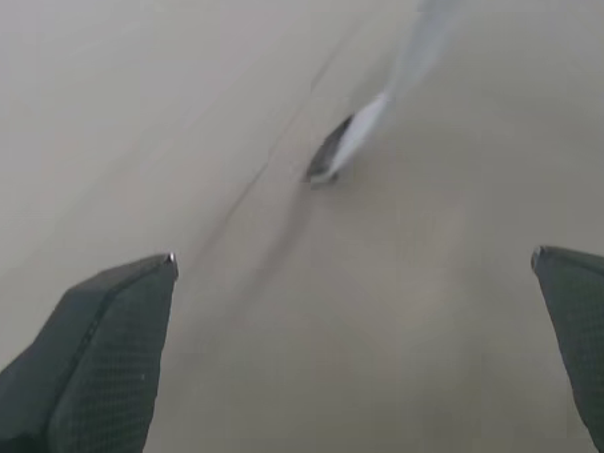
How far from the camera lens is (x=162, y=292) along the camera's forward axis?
95 millimetres

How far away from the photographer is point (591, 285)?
82 millimetres

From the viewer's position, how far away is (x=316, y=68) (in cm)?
19.9

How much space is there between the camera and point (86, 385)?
0.209 ft

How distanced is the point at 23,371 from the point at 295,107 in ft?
0.472

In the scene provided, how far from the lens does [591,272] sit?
0.083 metres

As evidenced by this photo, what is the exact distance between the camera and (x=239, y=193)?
0.557 feet

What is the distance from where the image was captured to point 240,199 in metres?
0.169

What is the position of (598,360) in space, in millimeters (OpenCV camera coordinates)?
(46, 21, 79)

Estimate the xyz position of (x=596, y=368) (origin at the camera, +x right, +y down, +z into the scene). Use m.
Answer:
(0.046, 0.022, 0.079)

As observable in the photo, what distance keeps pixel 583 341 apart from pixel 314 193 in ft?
0.309

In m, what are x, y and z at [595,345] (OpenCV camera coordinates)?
(0.046, 0.019, 0.080)

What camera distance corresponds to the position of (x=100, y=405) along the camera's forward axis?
0.067m

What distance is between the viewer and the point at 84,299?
72 millimetres
